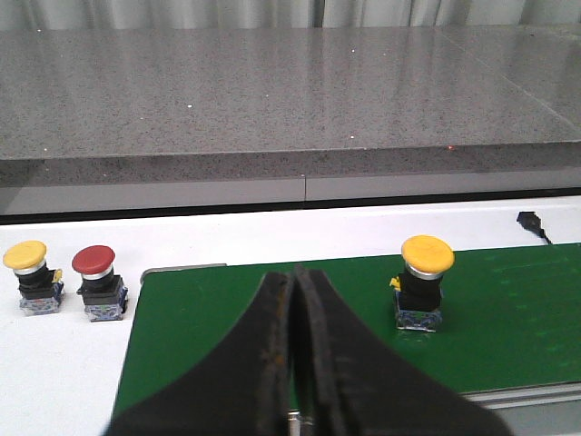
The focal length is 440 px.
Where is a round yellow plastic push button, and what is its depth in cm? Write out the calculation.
Location: (427, 253)
Edge pixels: (402, 254), (453, 254)
Apparent size = 453 − 402 = 51 px
True size ≈ 3.9 cm
Depth = focal length × true size ÷ apparent size = 440 × 3.9 ÷ 51 = 33.6 cm
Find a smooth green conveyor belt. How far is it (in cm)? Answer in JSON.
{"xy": [509, 333], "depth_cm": 36.4}
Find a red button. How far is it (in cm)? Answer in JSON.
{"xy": [93, 259], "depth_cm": 42.8}
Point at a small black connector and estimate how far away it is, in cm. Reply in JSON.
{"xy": [527, 220], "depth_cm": 58.8}
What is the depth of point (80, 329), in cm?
45.3
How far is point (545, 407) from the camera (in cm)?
34.3
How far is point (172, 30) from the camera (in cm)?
107.3
